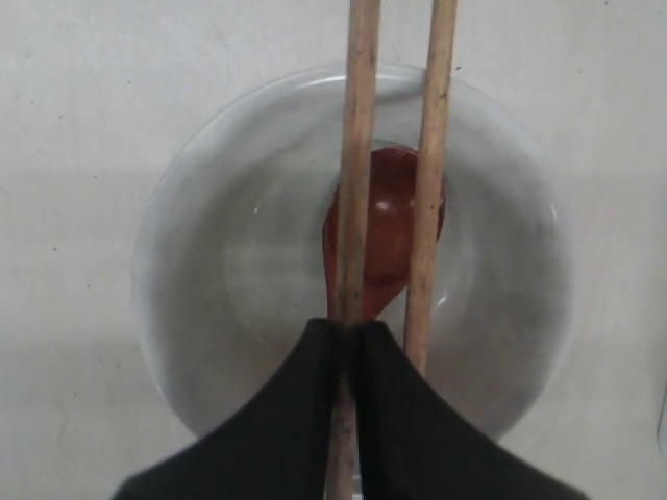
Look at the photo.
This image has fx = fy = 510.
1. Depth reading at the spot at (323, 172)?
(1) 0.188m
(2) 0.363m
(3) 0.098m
1
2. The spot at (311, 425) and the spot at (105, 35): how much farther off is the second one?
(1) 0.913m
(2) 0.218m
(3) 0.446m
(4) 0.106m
4
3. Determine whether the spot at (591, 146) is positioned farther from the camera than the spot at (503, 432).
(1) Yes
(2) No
1
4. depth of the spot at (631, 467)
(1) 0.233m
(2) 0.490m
1
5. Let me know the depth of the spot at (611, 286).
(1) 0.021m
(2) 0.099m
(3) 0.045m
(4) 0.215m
4
